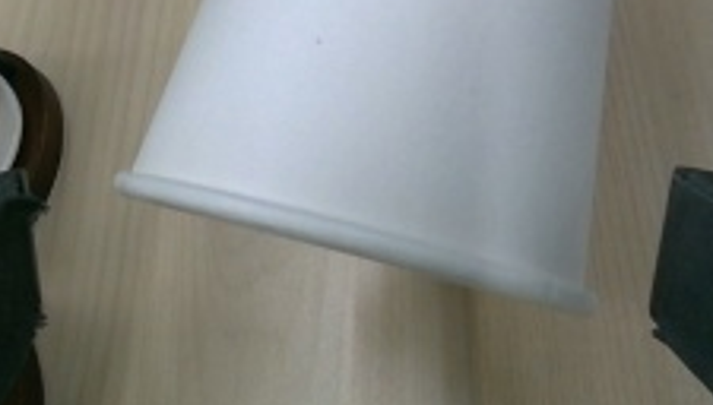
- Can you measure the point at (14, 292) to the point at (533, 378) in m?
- Approximately 0.133 metres
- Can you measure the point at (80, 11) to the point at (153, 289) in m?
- Approximately 0.135 metres
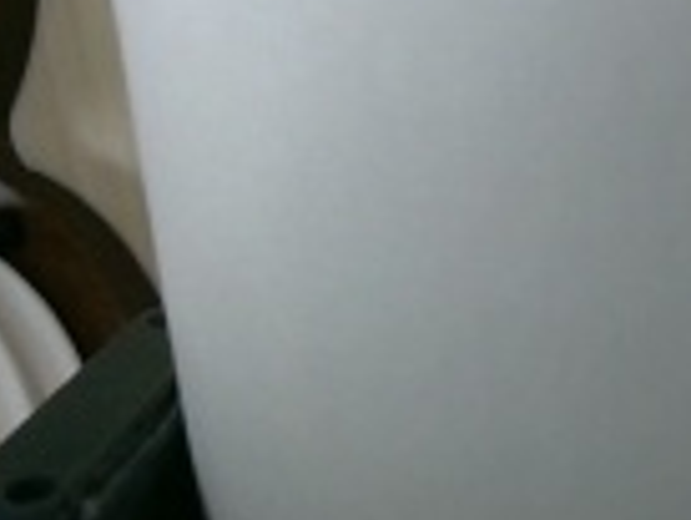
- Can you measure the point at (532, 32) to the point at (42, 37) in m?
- Approximately 0.194 metres
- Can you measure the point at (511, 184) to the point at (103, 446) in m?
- Approximately 0.034 metres
